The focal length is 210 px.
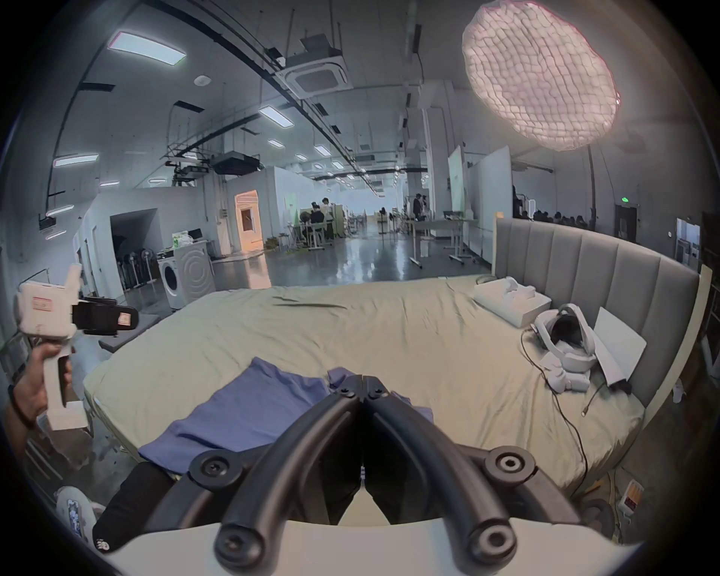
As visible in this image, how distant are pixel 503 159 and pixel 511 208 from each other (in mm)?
701

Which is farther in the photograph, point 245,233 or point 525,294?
point 245,233

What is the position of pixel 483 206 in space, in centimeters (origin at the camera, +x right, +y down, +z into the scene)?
(208.6, -138.4, 306.0)

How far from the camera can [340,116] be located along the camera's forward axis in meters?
5.90

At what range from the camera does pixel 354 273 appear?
3.30 meters

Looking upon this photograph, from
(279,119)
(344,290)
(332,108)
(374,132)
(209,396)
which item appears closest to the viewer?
(209,396)

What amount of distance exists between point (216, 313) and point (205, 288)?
2.05 metres

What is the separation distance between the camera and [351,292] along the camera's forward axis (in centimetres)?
108.8

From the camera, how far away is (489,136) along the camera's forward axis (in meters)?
5.02

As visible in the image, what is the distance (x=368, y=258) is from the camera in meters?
4.21

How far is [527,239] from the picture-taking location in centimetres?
76.1

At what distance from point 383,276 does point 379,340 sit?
8.027 feet

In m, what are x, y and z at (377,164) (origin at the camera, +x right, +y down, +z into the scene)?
(0.606, -4.444, 6.839)

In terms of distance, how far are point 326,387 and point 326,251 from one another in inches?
199.17

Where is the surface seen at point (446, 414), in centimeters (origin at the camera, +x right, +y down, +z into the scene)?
(17.7, 25.8, 36.6)

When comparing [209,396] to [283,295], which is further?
[283,295]

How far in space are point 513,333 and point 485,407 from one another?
34.7cm

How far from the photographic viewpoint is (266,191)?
646.9 centimetres

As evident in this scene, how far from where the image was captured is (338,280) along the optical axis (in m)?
3.07

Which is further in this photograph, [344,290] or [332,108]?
[332,108]

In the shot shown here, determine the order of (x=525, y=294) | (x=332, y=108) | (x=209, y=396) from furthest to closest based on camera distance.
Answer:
(x=332, y=108) → (x=525, y=294) → (x=209, y=396)

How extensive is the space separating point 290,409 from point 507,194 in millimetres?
3106

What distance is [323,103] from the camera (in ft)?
17.01
